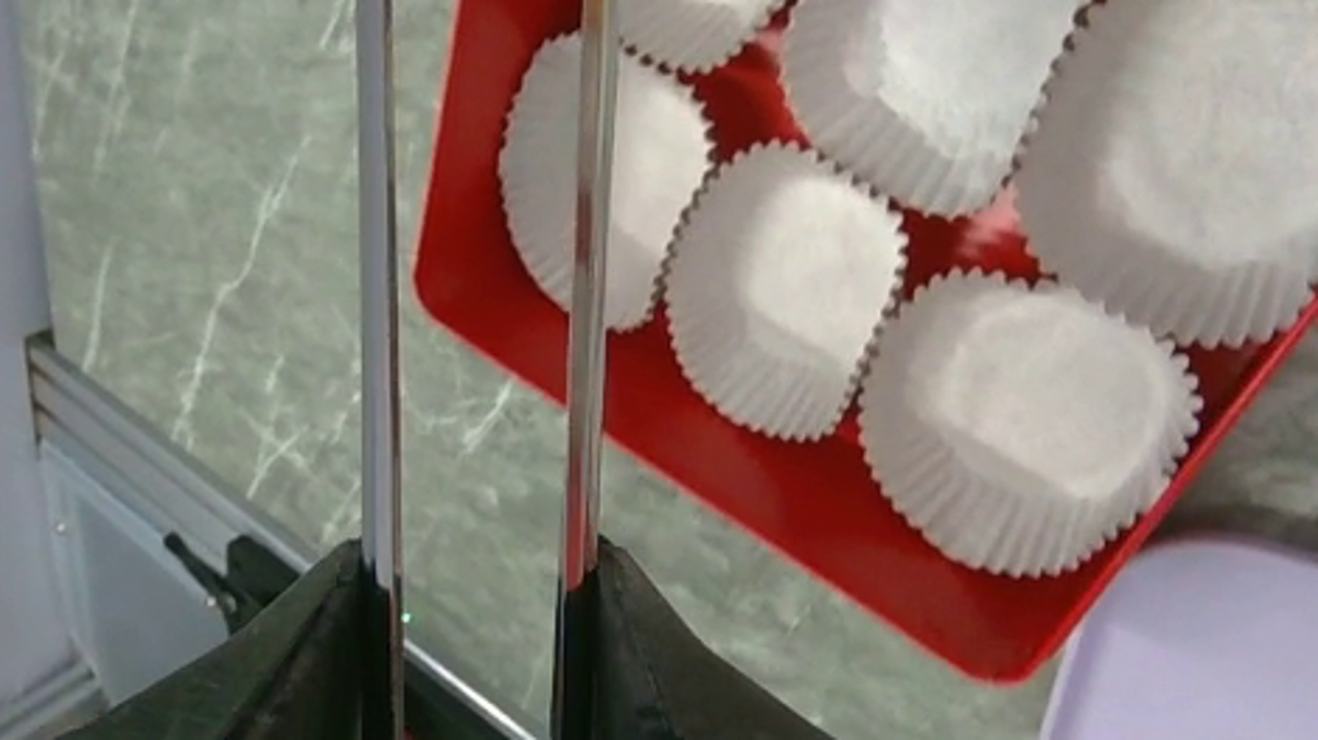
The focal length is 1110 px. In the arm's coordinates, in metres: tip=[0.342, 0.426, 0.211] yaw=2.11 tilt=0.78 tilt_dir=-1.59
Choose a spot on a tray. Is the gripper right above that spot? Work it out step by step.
Tray: pixel (809, 497)
Spot straight below the gripper: (968, 240)
Gap right in the picture ≈ -0.022 m
Gap up in the picture ≈ -0.071 m
Picture right, in the arm's axes = (cos(yaw), sin(yaw)) = (cos(2.11), sin(2.11)) = (-0.513, 0.858)
Picture up, in the arm's axes = (-sin(yaw), cos(yaw)) = (-0.858, -0.513)
Move = gap right × picture right + gap up × picture up = -0.022 × (-0.513, 0.858) + (-0.071) × (-0.858, -0.513) = (0.072, 0.018) m
New position = tip + move = (0.342, 0.426) + (0.072, 0.018) = (0.414, 0.444) m
Distance to move = √(0.072² + 0.018²) = 0.074 m
Lined up (within 0.02 m)? 0.074 ≥ 0.02, so no
